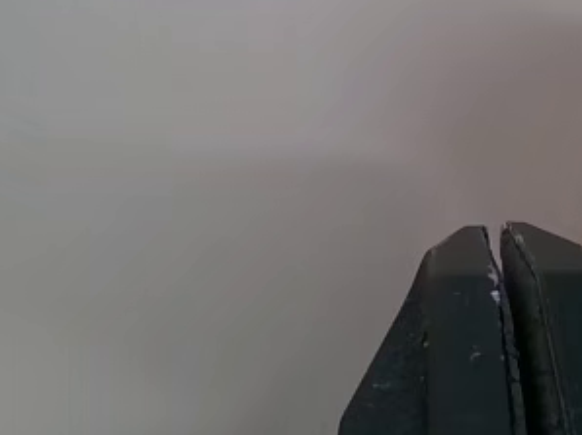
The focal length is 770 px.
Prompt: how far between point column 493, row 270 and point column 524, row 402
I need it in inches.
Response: 0.6 inches

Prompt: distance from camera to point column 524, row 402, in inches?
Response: 2.5 inches

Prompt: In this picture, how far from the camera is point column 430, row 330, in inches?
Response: 2.7 inches

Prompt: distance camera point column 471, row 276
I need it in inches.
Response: 2.9 inches

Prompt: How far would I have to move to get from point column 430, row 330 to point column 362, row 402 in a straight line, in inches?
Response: 0.3 inches

